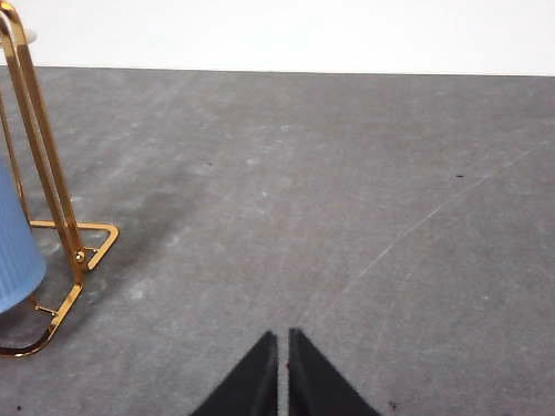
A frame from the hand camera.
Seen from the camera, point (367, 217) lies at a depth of 39 cm.
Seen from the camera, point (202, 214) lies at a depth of 40 cm.
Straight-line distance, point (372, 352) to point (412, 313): 4 cm.
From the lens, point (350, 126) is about 54 cm away.
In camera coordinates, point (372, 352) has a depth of 27 cm.
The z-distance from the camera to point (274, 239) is 37 cm.
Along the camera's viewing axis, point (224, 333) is 29 cm out.
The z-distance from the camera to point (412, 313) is 30 cm.
